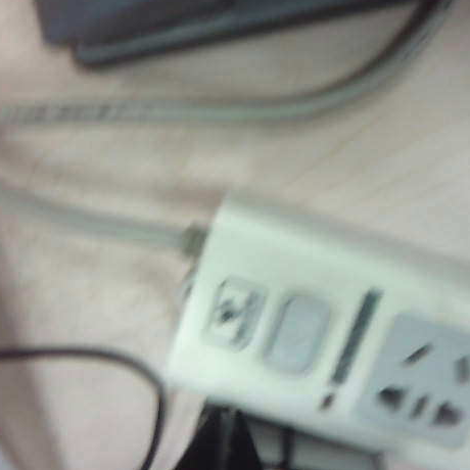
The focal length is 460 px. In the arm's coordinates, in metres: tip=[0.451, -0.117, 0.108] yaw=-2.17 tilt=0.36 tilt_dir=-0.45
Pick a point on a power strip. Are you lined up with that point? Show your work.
Power strip: pixel (366, 355)
Going straight down, the gripper lands at: (246, 350)
Error right in the image ≈ 0.034 m
Error up in the image ≈ 0.000 m
Image right, in the arm's axes = (cos(yaw), sin(yaw)) = (cos(-2.17), sin(-2.17)) = (-0.564, -0.826)
Image up, in the arm's axes = (-sin(yaw), cos(yaw)) = (0.826, -0.564)
Move = error right * image right + error up * image up = 0.034 * (-0.564, -0.826) + 0.000 * (0.826, -0.564) = (-0.019, -0.028) m
Goal = tip + move = (0.451, -0.117) + (-0.019, -0.028) = (0.432, -0.145) m
Distance to move = sqrt((-0.019)^2 + (-0.028)^2) = 0.034 m
Lined up (within 0.02 m)? 0.034 >= 0.02, so no
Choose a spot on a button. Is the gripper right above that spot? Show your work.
Button: pixel (296, 334)
Going straight down, the gripper lands at: (246, 350)
Error right in the image ≈ 0.014 m
Error up in the image ≈ 0.006 m
Image right, in the arm's axes = (cos(yaw), sin(yaw)) = (cos(-2.17), sin(-2.17)) = (-0.564, -0.826)
Image up, in the arm's axes = (-sin(yaw), cos(yaw)) = (0.826, -0.564)
Move = error right * image right + error up * image up = 0.014 * (-0.564, -0.826) + 0.006 * (0.826, -0.564) = (-0.003, -0.015) m
Goal = tip + move = (0.451, -0.117) + (-0.003, -0.015) = (0.448, -0.132) m
Distance to move = sqrt((-0.003)^2 + (-0.015)^2) = 0.015 m
Lined up (within 0.02 m)? 0.015 < 0.02, so yes
